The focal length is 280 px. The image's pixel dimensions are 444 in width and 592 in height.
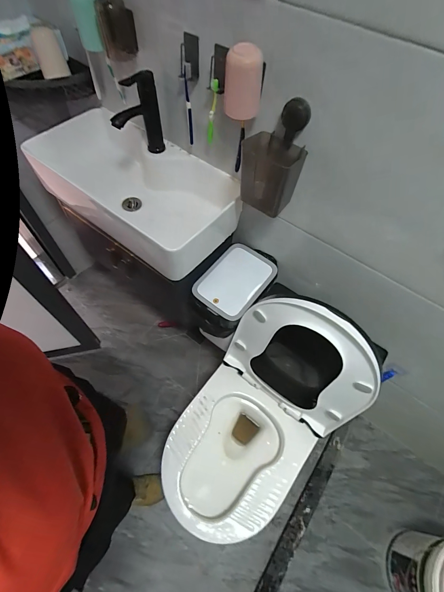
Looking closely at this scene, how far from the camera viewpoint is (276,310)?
734 millimetres

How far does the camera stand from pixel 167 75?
68.0 cm

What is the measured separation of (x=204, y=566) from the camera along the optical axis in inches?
39.62

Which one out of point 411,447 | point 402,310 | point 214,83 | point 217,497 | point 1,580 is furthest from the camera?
point 411,447

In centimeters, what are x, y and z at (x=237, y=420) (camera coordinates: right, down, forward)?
(5.9, 47.1, 107.3)

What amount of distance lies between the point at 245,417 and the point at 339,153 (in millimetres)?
911

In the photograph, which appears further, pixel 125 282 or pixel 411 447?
pixel 125 282

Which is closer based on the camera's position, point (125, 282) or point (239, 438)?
point (239, 438)

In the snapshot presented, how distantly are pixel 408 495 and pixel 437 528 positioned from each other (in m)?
0.121

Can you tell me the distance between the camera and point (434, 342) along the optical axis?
75.8 centimetres

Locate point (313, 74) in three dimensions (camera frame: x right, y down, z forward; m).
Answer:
(0.173, -0.419, 0.537)

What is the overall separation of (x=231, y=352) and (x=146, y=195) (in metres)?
0.579

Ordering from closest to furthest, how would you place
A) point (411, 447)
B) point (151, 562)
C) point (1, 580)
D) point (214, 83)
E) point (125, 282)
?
point (1, 580) < point (214, 83) < point (151, 562) < point (411, 447) < point (125, 282)

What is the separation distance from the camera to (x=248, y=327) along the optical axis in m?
0.842

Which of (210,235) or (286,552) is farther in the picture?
(286,552)

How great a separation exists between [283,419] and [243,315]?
0.429 metres

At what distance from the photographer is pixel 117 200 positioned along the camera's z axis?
85.7 cm

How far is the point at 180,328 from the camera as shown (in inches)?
57.61

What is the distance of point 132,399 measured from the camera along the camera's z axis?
1.246 m

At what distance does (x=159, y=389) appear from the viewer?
1.290 metres

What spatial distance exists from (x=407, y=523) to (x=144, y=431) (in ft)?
3.582

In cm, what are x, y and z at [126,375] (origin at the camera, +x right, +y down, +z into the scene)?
(-44.0, 36.6, 130.8)

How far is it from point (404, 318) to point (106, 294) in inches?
52.90
